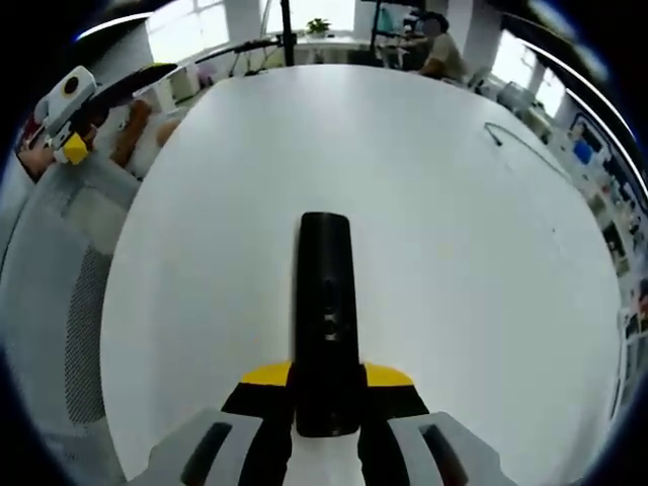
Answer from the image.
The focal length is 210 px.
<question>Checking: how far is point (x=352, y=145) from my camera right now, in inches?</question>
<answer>approximately 9.0 inches</answer>
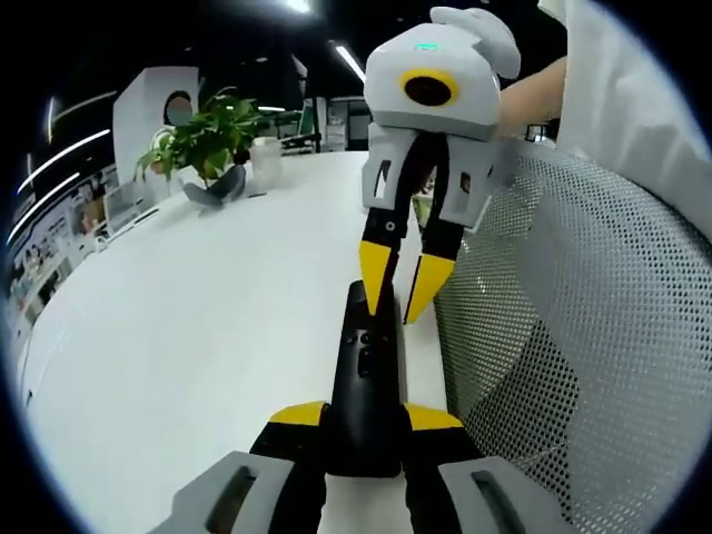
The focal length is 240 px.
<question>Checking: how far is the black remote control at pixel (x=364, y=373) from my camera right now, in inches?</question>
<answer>approximately 4.7 inches</answer>
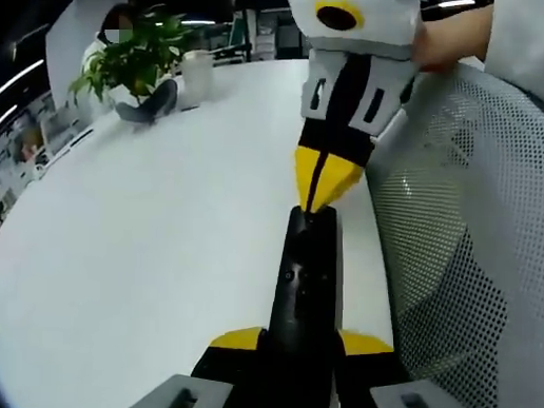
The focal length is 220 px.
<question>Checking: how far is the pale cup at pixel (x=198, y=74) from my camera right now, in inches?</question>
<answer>approximately 18.1 inches</answer>
